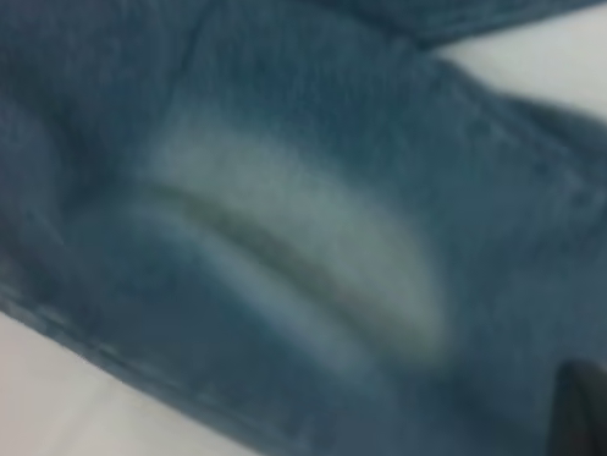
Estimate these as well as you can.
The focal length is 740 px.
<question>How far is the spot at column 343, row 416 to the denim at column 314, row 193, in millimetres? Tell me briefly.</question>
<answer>Best guess: 97mm.</answer>
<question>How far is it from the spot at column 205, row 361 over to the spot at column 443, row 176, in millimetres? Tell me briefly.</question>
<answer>I get 137mm.</answer>
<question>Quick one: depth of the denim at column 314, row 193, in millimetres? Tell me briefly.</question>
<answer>I'd say 330mm.</answer>
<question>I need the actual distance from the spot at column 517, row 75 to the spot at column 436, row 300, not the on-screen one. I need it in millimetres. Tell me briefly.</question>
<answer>Just about 102mm.</answer>
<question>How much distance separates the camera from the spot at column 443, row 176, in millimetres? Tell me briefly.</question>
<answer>Approximately 311mm.</answer>
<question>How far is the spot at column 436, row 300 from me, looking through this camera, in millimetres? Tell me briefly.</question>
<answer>The camera is 309mm from the spot at column 436, row 300.</answer>
